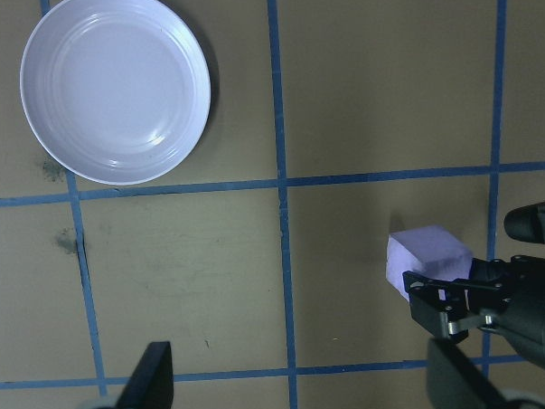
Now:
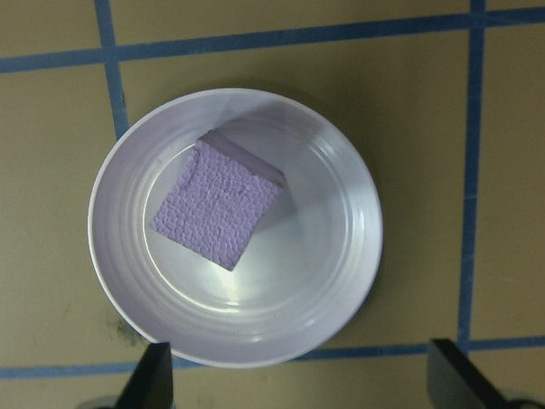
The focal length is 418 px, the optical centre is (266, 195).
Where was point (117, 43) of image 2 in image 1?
out of view
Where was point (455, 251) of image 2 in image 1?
[270, 110]
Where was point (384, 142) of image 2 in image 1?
[217, 32]
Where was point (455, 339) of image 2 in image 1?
[276, 177]
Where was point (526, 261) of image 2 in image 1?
[318, 119]
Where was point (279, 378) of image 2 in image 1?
[156, 207]
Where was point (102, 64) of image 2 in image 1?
out of view
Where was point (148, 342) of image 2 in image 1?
[64, 178]
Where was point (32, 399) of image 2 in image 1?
out of view
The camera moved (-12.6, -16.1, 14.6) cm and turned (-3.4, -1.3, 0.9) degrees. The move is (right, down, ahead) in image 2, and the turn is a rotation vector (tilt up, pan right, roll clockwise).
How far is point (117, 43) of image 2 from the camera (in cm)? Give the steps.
In image 1: out of view, so can't triangulate
Estimated depth ≈ 27.5 cm
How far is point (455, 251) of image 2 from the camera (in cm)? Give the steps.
In image 1: (270, 110)
Lens distortion: small
With the camera's turn undone = (270, 110) rotated by (3.4, 1.3, -0.9) degrees = (278, 84)
Parallax in x = 278 - 455 = -177 px
Pixels from centre = 278 - 266 = 12 px
Depth = (focal length · move right - pixels from centre · move ahead) / parallax = (418 · (-12.6) - 12 · 14.6) / (-177) = (-5266.8 - 175.2) / (-177) = -5442 / (-177) = 30.7 cm
